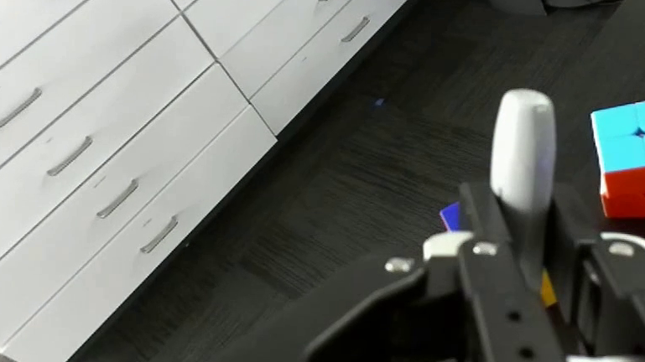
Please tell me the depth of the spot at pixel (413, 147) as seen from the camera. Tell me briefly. 1.79 m, roughly.
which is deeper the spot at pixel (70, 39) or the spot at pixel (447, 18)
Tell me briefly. I think the spot at pixel (447, 18).
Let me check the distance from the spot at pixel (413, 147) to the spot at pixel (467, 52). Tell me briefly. That's roughly 0.42 m.
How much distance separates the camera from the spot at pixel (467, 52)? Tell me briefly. Roughly 1.96 m from the viewpoint.
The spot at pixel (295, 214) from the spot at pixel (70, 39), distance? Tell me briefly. It comes to 0.74 m.
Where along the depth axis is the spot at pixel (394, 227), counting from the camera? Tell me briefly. Its depth is about 1.63 m.
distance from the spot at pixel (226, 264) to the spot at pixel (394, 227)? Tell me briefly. About 0.52 m.
